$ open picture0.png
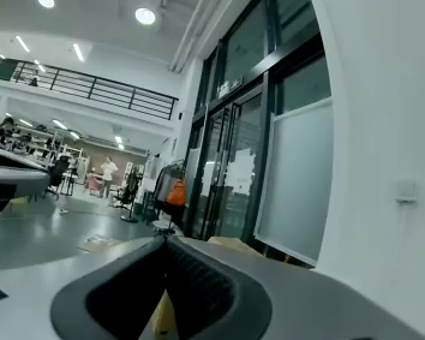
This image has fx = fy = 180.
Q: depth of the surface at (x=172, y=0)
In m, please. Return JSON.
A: {"answer_m": 3.23}
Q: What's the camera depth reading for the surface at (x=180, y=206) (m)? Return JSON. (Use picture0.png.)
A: {"answer_m": 3.06}
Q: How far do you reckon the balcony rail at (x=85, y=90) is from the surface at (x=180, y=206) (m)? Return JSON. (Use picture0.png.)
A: {"answer_m": 4.34}
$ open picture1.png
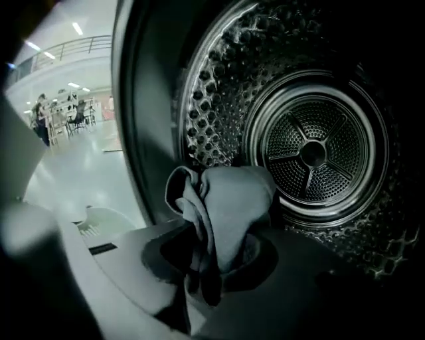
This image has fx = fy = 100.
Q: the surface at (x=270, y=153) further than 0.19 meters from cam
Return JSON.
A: {"answer": true}
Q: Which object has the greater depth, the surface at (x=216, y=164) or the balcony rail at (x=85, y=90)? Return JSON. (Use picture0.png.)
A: {"answer": "balcony rail at (x=85, y=90)"}
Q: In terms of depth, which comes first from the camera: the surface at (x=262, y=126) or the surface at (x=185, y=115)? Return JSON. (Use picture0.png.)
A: {"answer": "surface at (x=262, y=126)"}
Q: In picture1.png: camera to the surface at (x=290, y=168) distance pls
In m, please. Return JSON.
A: {"answer_m": 0.36}
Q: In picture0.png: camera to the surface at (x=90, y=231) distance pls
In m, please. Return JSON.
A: {"answer_m": 2.43}
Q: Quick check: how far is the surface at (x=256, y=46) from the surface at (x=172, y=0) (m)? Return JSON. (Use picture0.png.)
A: {"answer_m": 2.78}
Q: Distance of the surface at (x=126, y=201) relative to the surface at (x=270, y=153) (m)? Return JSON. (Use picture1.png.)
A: {"answer_m": 0.84}
